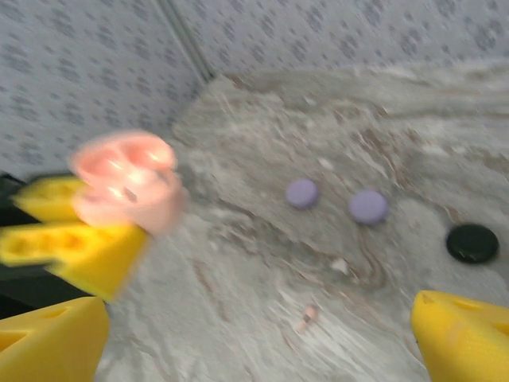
To approach the black disc at (472, 243) from the side facing the lilac disc at (368, 207), do I come in from the right or left, in the camera view?
=> left
Would pushing the lilac disc at (368, 207) toward the black disc at (472, 243) send it rightward in this image?
=> yes
